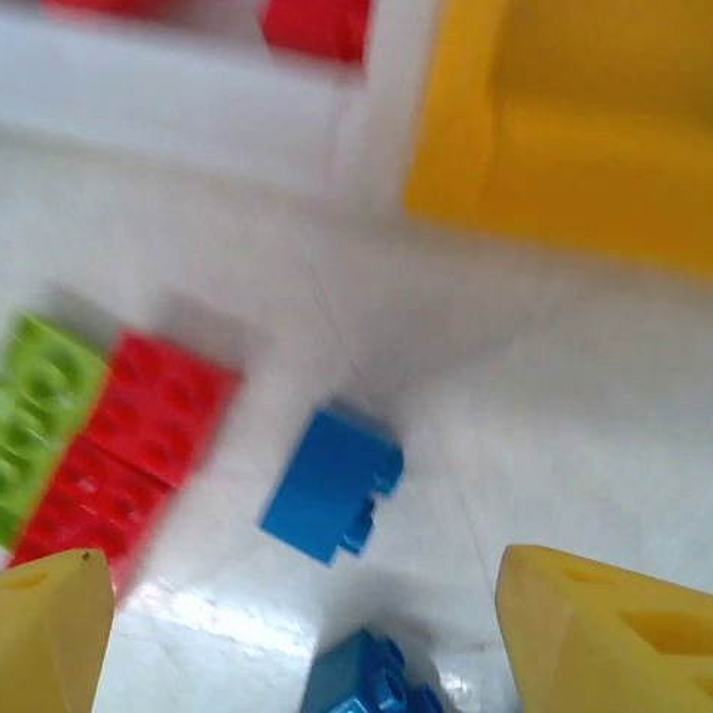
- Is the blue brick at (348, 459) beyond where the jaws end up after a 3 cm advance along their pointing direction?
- Yes.
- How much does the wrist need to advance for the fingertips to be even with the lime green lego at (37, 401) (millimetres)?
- 75 mm.
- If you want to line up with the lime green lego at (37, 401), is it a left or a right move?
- Left.
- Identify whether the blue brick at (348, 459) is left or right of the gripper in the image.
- Right.
